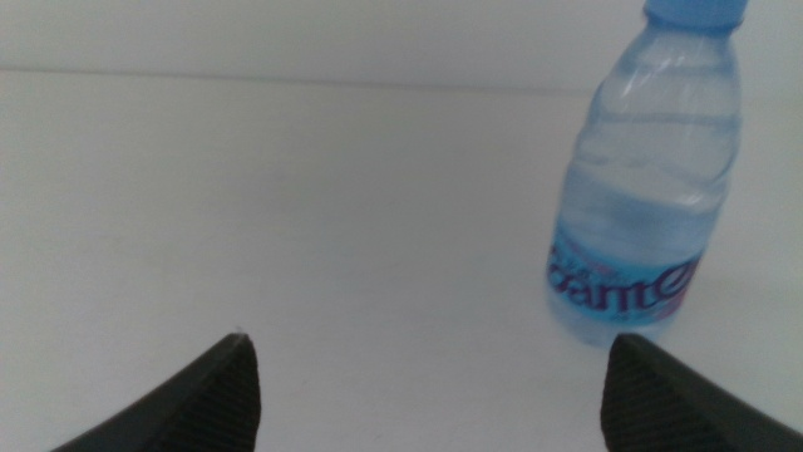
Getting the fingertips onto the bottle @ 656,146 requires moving nine centimetres right, three centimetres up and twelve centimetres forward.
